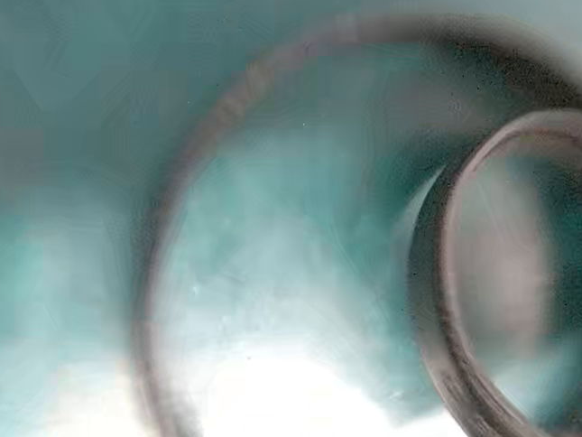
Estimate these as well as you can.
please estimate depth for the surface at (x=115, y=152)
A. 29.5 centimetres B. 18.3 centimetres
B

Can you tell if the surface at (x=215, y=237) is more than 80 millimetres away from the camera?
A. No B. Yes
B

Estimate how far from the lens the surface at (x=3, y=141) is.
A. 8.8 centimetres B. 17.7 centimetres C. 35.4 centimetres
B

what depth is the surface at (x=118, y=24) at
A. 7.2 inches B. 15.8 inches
A

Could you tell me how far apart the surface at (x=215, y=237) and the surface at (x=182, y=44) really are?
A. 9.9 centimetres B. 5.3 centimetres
B

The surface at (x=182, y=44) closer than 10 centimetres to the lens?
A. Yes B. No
B

